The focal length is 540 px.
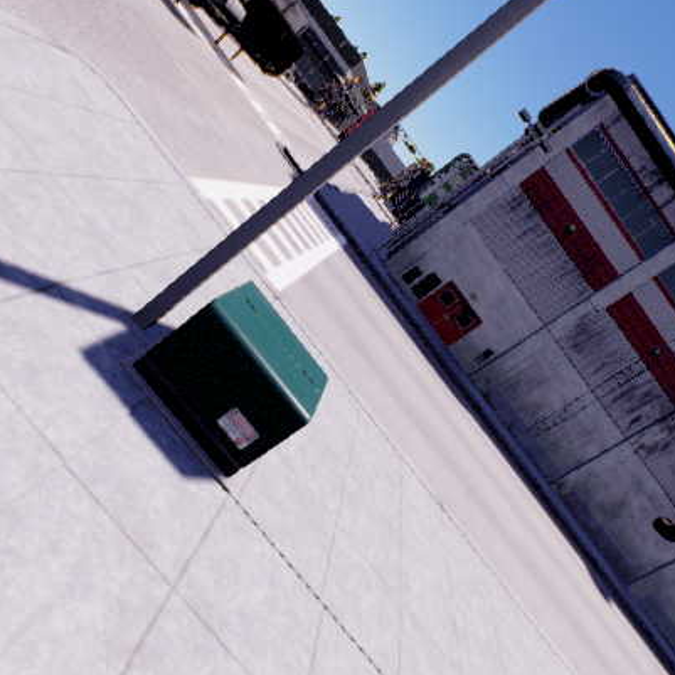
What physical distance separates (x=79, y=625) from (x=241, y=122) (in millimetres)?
19764

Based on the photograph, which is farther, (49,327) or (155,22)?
(155,22)

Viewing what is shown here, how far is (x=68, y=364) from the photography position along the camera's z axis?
420 cm

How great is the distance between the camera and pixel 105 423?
13.6 ft

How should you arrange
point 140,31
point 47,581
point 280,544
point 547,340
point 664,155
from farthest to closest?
point 547,340, point 664,155, point 140,31, point 280,544, point 47,581

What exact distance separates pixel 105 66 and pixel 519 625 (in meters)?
13.1

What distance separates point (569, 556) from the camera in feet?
73.4

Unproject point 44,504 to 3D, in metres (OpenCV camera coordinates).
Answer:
(-1.80, 1.02, 3.32)

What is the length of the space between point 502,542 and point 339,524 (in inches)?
360

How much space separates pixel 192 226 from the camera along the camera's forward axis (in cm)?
832

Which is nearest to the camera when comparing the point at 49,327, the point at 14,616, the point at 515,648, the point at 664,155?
the point at 14,616

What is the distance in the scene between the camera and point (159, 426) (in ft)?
15.4

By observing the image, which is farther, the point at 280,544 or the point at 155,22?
the point at 155,22

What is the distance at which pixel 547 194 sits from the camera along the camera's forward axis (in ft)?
90.6

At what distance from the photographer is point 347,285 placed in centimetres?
1782

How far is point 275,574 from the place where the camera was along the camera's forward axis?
4811mm

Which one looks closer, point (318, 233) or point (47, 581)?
point (47, 581)

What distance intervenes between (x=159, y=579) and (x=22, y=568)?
3.20ft

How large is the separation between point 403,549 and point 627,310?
84.9 feet

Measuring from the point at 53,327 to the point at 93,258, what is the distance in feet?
4.37

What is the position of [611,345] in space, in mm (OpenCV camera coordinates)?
(14791, 430, 29109)

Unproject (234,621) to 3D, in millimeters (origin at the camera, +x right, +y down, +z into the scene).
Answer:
(-768, 2126, 4060)

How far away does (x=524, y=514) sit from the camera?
19.4 meters
